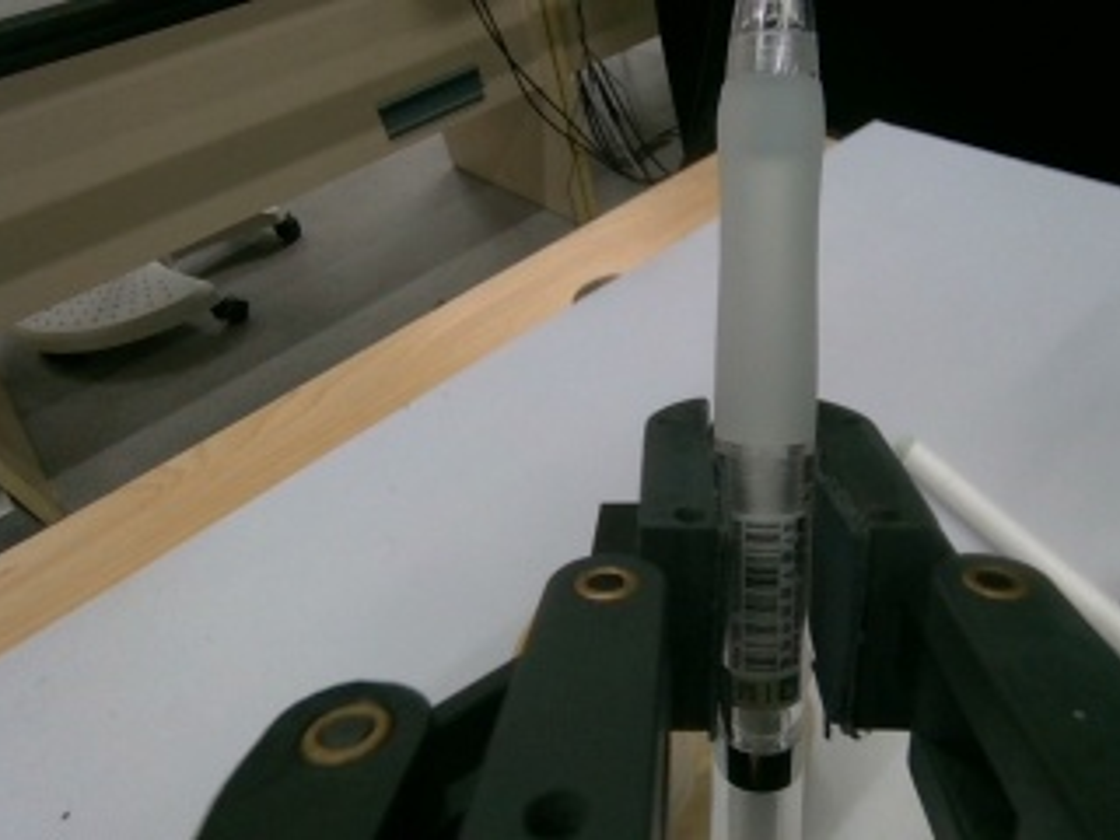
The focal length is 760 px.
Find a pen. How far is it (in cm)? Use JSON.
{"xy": [771, 113], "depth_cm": 8.2}
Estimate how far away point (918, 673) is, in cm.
7.7
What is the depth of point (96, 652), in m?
0.306
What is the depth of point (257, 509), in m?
0.352
